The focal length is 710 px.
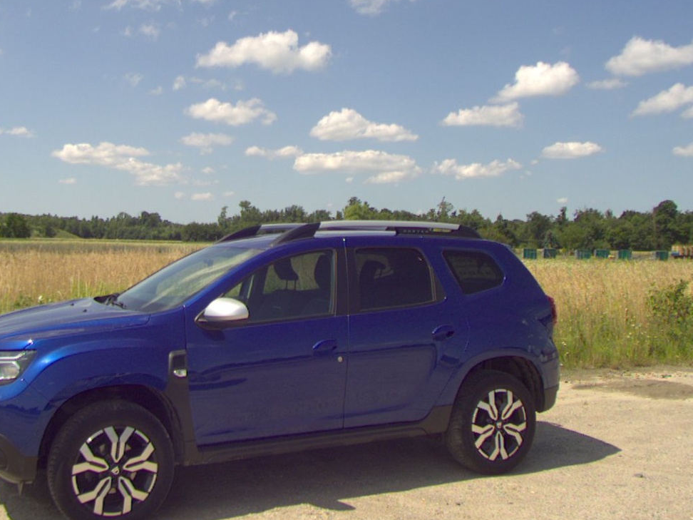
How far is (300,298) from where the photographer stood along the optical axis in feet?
17.4

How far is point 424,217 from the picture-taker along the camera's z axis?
5293mm

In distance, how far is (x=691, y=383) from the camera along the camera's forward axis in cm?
936

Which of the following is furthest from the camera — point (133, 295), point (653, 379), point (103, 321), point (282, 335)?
point (653, 379)

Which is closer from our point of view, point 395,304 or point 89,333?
point 89,333

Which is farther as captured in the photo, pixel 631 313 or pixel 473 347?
pixel 631 313

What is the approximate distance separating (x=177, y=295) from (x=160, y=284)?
1.10ft

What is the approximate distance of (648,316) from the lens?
1157 centimetres

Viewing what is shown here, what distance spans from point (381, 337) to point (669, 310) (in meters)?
8.59

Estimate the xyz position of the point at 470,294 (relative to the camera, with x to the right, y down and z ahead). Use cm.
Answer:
(82, 22, 506)

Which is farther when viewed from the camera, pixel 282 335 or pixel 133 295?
pixel 133 295

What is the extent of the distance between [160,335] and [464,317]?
2107 mm

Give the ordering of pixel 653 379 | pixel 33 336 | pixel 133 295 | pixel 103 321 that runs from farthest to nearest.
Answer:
pixel 653 379 > pixel 133 295 > pixel 103 321 > pixel 33 336

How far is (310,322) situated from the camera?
4.35 metres

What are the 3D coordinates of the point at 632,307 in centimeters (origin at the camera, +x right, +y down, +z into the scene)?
(427, 69, 1180)

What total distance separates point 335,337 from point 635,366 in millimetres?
7077

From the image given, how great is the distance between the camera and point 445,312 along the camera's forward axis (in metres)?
4.88

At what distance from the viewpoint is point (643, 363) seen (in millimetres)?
10603

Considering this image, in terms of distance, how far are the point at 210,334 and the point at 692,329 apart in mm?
9747

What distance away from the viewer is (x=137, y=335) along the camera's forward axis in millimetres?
3785

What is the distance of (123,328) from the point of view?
12.3 feet

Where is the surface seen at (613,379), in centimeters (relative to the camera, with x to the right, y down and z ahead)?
(316, 139, 929)

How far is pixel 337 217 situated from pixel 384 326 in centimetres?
76
